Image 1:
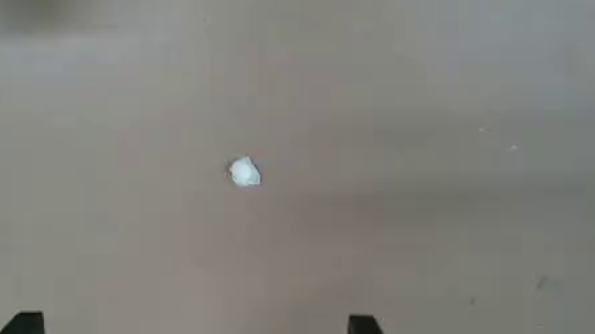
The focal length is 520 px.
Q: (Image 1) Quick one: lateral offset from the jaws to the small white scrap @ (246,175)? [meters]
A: right 0.023
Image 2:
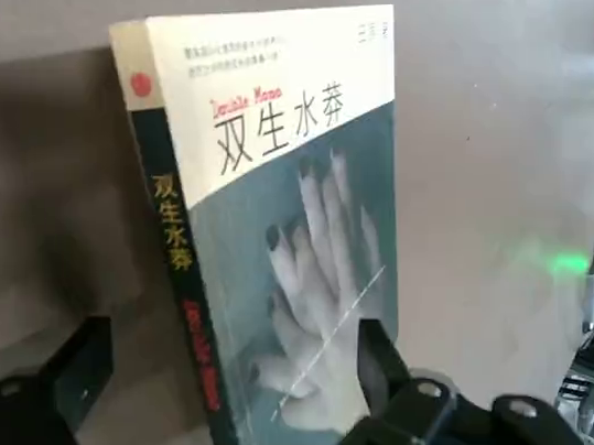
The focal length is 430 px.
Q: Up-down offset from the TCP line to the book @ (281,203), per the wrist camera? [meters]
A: up 0.044
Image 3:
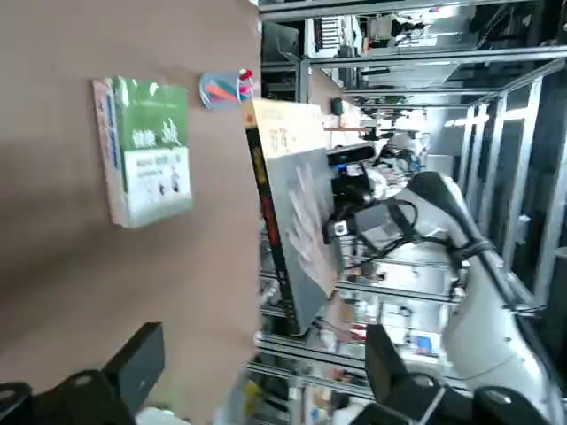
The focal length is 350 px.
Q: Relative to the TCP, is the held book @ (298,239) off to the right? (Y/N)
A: Y
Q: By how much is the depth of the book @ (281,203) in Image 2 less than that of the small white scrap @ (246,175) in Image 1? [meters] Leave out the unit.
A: 0.446
